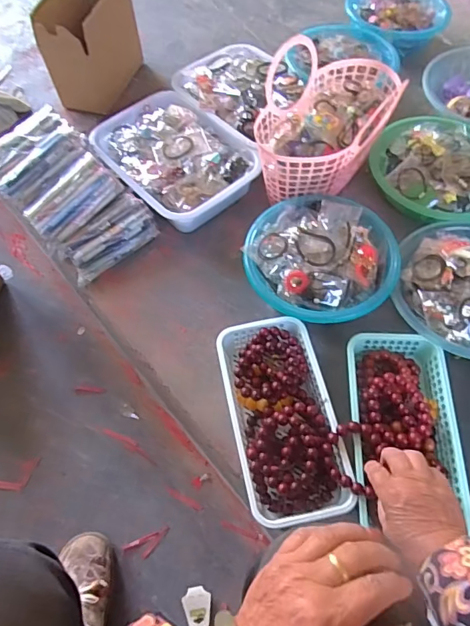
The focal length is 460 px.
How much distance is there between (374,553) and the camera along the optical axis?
1.015 ft

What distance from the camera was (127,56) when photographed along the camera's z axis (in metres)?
0.958

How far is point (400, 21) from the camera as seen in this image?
0.997 m

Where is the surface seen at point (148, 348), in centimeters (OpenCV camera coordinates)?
(-13.1, 5.3, 69.1)

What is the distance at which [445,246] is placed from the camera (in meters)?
0.708

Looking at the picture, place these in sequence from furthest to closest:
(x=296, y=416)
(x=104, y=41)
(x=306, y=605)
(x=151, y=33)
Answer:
(x=151, y=33)
(x=104, y=41)
(x=296, y=416)
(x=306, y=605)

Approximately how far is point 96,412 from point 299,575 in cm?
60.4

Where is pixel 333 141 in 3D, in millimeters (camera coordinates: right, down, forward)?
(154, -267, 711)

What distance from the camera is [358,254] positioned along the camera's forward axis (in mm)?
660

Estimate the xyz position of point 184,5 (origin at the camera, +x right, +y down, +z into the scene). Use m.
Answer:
(-0.129, -0.790, 1.168)

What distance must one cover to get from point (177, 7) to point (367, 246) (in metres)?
0.914

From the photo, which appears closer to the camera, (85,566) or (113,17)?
(85,566)

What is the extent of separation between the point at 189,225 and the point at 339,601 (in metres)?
0.597

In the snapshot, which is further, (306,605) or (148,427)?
(148,427)

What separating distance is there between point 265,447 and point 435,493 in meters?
0.200

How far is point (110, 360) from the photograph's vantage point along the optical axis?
87.9 cm

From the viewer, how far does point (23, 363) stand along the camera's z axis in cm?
86.8

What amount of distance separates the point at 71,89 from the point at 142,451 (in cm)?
71.4

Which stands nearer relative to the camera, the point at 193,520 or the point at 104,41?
the point at 193,520

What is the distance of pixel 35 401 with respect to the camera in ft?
2.744

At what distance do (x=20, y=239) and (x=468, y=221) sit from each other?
91.0cm

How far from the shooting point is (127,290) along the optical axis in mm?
753

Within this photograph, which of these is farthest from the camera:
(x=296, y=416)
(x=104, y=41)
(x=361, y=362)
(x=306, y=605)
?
(x=104, y=41)
